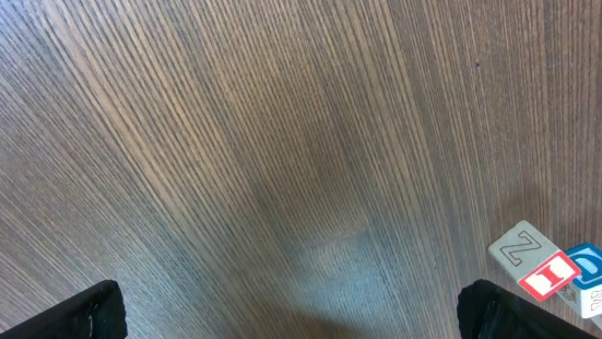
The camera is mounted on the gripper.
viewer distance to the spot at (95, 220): 7.2 in
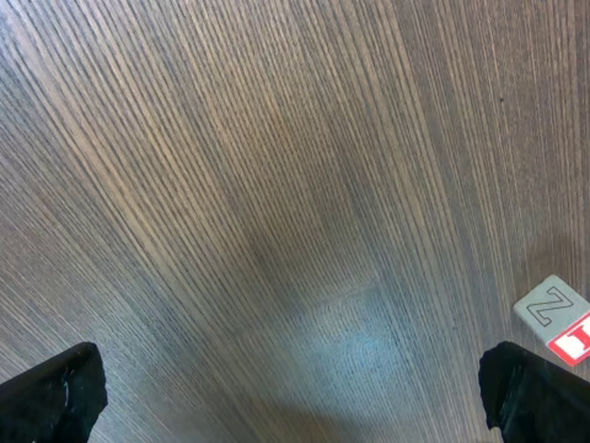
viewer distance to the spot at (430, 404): 10.2 in
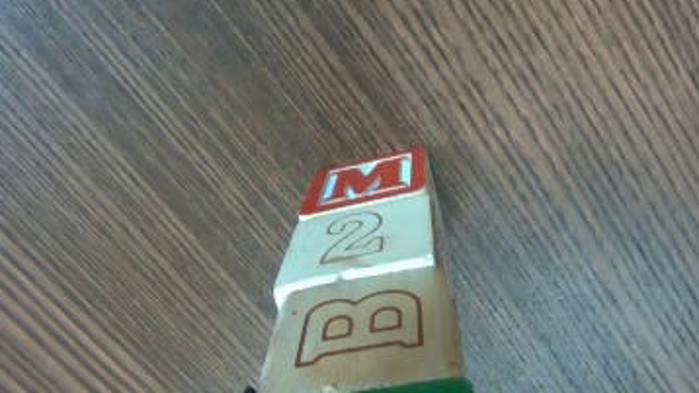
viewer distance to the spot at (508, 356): 7.5 in
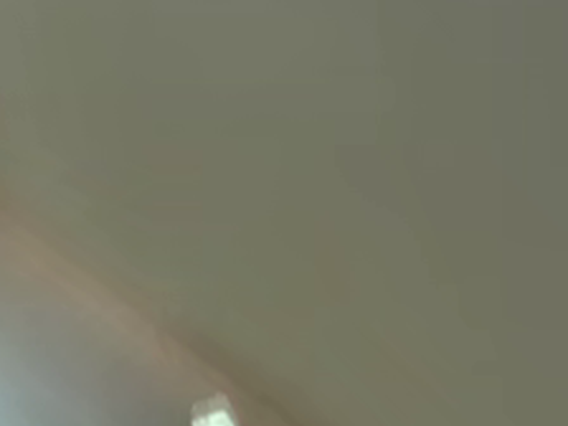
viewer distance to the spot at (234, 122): 21.8 in
